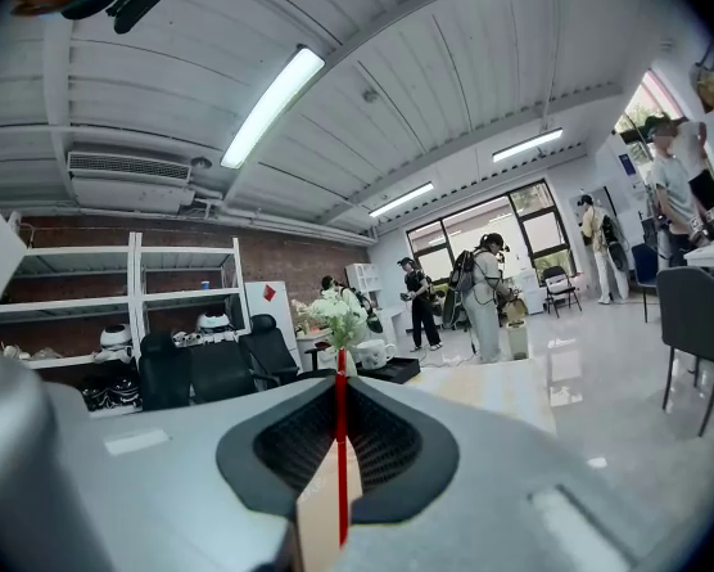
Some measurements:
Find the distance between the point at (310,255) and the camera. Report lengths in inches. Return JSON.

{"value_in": 138.7}

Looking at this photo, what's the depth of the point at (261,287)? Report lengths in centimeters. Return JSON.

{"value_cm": 198.2}

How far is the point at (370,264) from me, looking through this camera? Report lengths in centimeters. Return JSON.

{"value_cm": 472.1}

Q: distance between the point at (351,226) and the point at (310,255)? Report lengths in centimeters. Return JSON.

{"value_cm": 148.2}

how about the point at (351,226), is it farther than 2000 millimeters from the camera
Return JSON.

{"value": true}

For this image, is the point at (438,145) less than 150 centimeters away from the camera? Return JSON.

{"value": false}

